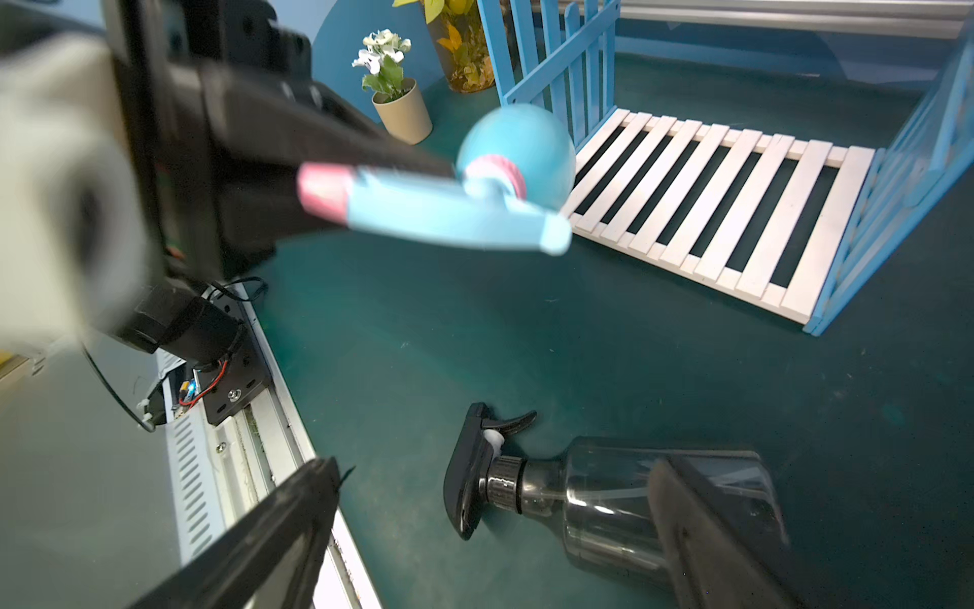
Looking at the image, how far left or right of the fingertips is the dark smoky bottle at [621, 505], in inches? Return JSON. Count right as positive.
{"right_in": 2.9}

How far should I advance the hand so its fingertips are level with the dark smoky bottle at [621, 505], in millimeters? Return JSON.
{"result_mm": 58}

